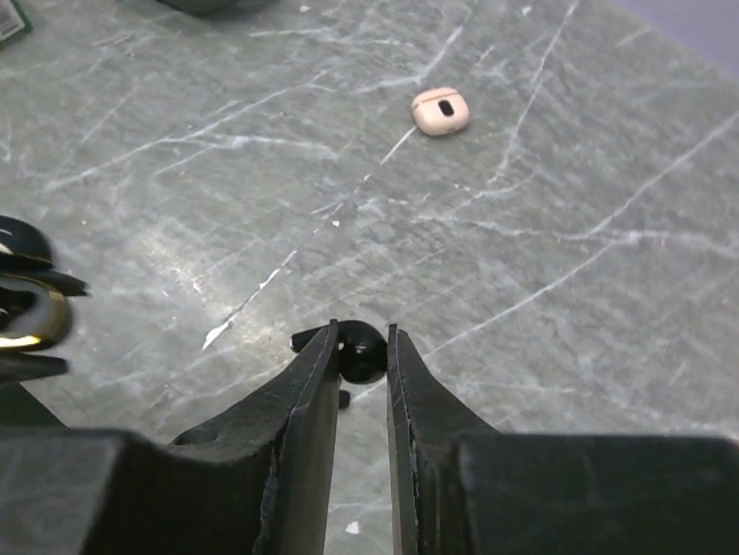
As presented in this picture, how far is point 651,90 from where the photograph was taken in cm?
57.0

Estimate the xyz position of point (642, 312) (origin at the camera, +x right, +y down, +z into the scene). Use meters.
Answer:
(0.246, 0.032, 0.466)

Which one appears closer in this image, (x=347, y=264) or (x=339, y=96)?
(x=347, y=264)

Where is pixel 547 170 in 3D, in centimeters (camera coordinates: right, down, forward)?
(17.6, -10.6, 51.2)

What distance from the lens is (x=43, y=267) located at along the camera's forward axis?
0.570 ft

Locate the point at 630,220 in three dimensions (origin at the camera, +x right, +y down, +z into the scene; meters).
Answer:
(0.253, -0.055, 0.501)

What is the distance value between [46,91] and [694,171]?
639mm

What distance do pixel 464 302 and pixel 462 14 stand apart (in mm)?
342

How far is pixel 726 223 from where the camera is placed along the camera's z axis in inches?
20.23

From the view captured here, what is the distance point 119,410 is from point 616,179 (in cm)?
49.2

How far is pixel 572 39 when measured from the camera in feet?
1.921

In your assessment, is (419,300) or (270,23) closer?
(419,300)

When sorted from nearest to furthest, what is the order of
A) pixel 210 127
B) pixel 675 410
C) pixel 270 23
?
1. pixel 675 410
2. pixel 210 127
3. pixel 270 23

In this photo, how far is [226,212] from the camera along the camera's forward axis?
456mm

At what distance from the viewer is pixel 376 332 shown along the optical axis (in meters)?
0.150

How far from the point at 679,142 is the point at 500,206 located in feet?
0.748

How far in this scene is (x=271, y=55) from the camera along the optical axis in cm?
52.7

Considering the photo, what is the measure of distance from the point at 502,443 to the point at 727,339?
0.538 metres

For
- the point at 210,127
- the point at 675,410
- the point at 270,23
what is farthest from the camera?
the point at 270,23

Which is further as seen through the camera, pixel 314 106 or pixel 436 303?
pixel 314 106

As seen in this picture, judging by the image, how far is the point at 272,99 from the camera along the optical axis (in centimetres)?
50.7

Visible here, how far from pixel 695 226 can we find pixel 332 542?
0.444m

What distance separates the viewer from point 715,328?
46.7cm
